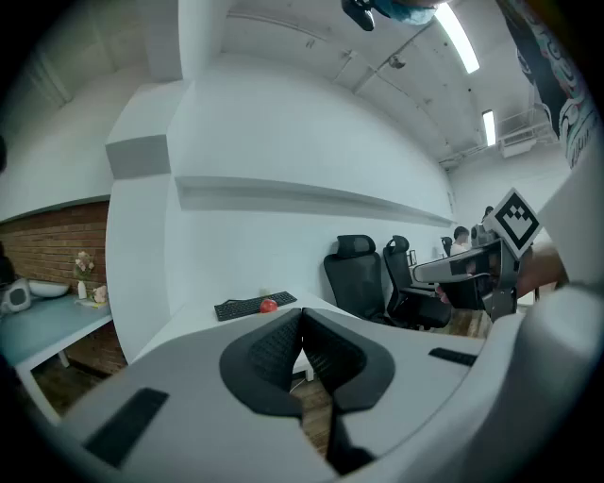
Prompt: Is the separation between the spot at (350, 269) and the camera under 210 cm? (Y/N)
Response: Y

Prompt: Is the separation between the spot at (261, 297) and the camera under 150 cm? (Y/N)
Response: Y

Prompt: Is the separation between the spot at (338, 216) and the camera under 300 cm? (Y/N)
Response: Y

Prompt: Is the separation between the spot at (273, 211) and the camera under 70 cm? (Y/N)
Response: N

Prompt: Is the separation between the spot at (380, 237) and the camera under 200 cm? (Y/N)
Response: Y

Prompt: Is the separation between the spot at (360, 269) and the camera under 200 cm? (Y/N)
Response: Y

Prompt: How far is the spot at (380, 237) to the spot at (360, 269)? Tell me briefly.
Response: Measured point to point, the spot at (380, 237) and the spot at (360, 269) are 57.4 cm apart.

